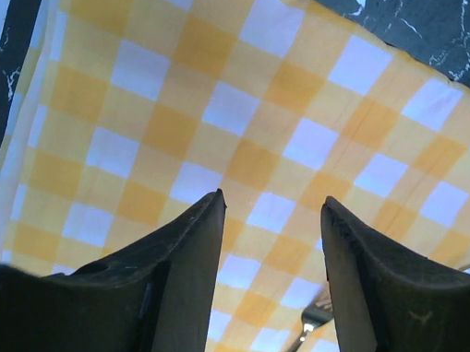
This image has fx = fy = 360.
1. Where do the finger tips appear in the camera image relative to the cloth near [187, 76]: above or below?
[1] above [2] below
[2]
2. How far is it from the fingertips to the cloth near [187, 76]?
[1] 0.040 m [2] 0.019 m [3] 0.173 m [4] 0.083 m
[4]
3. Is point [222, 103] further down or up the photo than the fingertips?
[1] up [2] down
[1]
